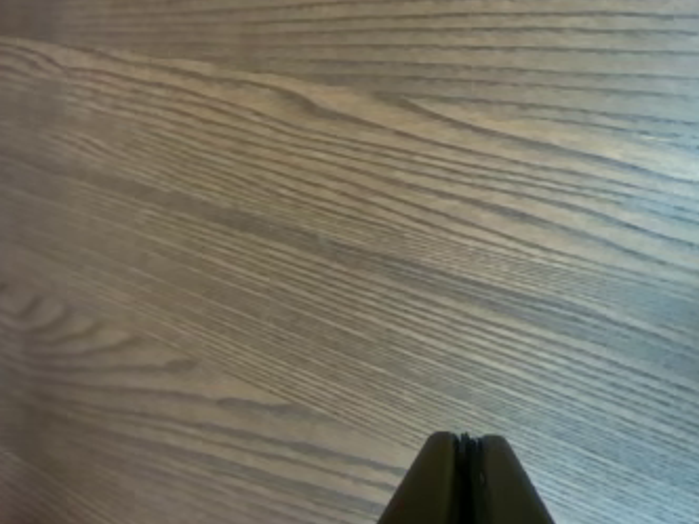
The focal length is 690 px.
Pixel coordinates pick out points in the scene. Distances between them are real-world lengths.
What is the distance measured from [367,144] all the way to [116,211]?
0.183 m

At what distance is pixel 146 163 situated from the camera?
16.22 inches

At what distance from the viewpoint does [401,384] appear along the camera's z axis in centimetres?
32.9

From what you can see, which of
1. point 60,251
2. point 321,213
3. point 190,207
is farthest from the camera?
point 60,251

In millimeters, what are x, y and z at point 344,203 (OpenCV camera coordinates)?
(-1, -29, 334)

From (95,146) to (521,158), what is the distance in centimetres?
27.3

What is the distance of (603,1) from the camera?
248 millimetres

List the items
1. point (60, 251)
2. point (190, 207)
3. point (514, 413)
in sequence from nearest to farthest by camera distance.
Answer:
point (514, 413)
point (190, 207)
point (60, 251)

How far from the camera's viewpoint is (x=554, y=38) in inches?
10.31

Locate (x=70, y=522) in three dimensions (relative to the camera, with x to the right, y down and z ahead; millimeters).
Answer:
(-182, 173, 501)

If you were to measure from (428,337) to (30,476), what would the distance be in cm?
34.4

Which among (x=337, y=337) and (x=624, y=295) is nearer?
(x=624, y=295)

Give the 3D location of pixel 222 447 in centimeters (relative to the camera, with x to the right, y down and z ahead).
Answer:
(-6.9, 10.3, 40.6)

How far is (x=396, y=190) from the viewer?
316mm

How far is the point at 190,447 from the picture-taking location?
16.58 inches

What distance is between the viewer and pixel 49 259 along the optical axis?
1.564ft

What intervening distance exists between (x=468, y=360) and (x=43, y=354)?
31.6 centimetres

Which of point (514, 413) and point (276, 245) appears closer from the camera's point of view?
point (514, 413)

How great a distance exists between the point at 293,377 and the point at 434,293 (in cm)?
9.8

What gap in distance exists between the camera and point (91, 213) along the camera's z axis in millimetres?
445

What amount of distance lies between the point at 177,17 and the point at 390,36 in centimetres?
13.8

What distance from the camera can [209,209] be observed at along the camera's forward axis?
0.387 meters

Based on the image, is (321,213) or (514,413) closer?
(514,413)
